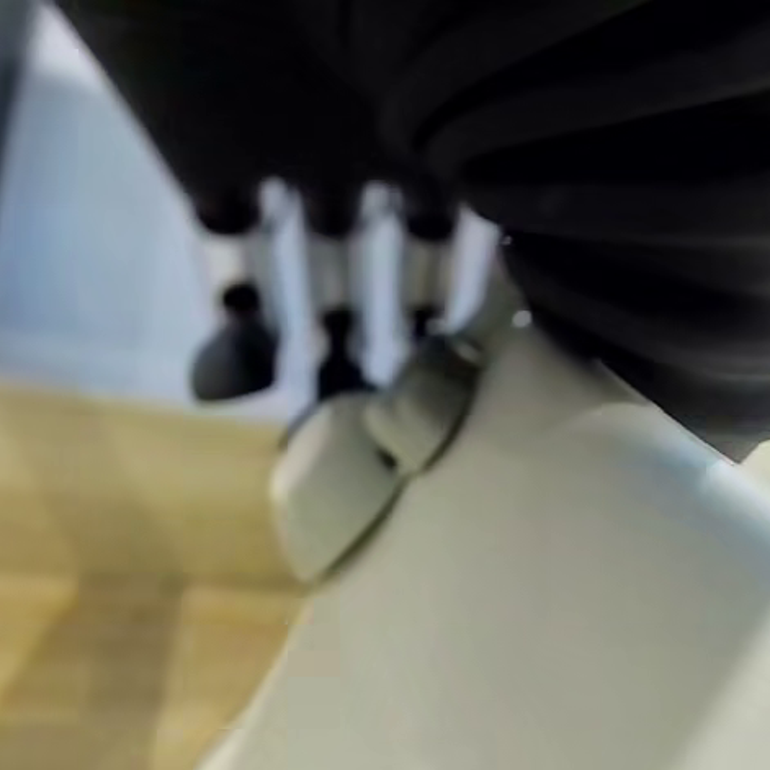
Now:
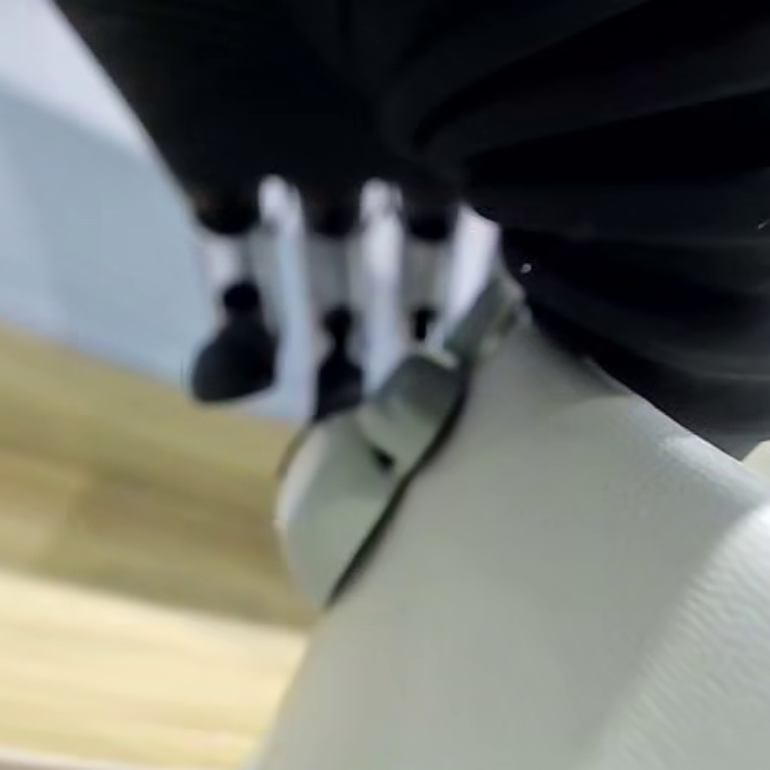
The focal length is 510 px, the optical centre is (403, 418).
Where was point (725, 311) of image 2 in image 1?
on the gripper
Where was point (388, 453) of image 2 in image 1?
moved
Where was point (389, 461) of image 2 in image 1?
moved
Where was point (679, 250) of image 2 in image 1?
on the gripper
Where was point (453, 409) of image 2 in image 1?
moved
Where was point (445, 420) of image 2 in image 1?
moved
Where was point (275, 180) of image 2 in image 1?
on the gripper
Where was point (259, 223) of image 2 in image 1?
on the gripper
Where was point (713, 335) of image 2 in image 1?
on the gripper
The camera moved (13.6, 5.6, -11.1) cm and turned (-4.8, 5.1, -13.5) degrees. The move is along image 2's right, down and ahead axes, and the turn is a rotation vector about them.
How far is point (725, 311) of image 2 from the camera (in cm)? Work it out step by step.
Match in image 1: it moves with the camera, so can't triangulate
Depth by eye ≈ 7.0 cm
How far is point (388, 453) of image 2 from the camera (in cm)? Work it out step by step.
Match in image 1: it moved, so can't triangulate
Depth by eye ≈ 8.9 cm
